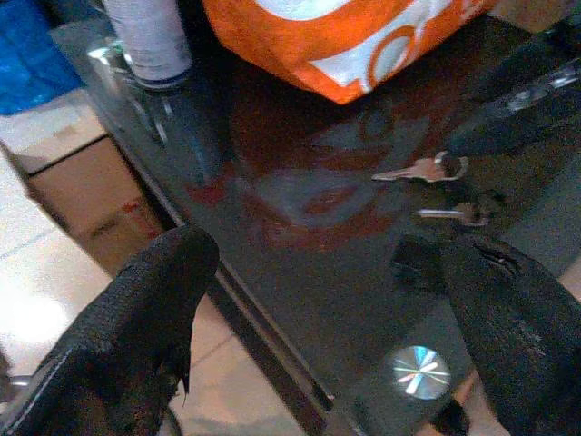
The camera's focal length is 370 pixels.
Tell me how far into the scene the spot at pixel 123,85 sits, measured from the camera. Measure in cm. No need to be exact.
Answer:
~37 centimetres
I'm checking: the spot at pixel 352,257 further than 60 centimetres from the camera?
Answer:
nope
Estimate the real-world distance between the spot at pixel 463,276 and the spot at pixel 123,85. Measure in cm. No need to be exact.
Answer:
~38 centimetres
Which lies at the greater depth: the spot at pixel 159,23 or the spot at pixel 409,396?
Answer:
the spot at pixel 159,23
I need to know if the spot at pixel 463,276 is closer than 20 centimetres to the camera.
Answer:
yep
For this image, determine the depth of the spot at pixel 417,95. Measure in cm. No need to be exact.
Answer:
~33 centimetres
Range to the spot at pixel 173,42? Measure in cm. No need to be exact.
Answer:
~33 centimetres
